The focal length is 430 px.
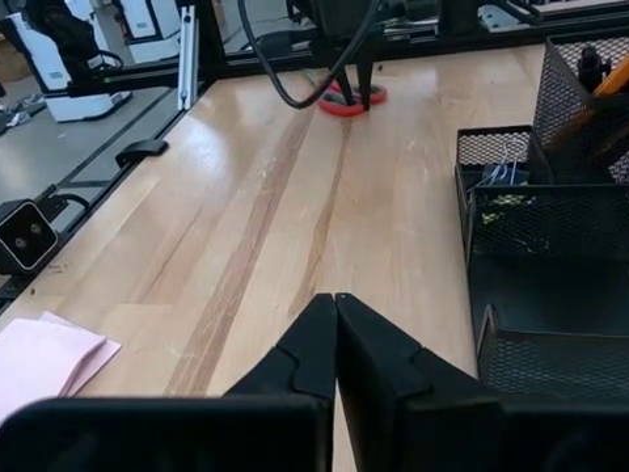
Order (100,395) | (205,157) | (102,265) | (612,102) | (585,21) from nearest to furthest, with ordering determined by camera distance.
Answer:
(612,102) → (100,395) → (102,265) → (205,157) → (585,21)

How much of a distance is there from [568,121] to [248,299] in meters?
0.207

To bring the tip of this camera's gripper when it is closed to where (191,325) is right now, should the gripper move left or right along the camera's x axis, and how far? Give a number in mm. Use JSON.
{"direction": "left", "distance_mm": 83}

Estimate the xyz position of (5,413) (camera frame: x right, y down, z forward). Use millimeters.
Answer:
(-173, 99, 225)

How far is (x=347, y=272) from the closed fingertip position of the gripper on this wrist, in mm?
176

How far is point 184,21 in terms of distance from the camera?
591 millimetres

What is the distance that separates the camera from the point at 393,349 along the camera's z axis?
73 millimetres

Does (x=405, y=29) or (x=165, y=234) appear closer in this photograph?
(x=165, y=234)

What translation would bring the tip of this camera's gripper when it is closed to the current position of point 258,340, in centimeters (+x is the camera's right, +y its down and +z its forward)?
(-3.8, 4.3, 14.1)

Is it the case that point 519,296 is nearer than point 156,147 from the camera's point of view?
Yes

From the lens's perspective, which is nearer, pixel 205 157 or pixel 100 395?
pixel 100 395

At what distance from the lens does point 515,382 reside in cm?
19.7

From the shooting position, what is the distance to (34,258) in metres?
0.325

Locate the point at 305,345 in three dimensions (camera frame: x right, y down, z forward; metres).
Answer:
(-0.002, 0.019, 0.074)

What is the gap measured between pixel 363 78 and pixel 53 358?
0.385m

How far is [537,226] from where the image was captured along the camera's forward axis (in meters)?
0.247

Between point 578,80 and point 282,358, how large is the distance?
8.56 inches

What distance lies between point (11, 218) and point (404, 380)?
1.138ft

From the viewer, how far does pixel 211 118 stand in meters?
0.528

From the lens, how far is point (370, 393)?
71mm

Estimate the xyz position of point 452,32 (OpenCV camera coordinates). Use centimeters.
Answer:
(18.2, -27.0, 57.2)

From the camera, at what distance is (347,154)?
40.9 cm

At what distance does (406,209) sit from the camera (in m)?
0.329

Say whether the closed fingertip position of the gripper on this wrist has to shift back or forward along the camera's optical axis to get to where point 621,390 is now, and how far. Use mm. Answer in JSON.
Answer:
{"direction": "forward", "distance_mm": 79}

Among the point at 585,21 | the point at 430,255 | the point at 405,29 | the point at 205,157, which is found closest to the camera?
the point at 430,255

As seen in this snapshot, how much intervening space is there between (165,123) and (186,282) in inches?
12.42

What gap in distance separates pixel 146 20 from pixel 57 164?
67.59 inches
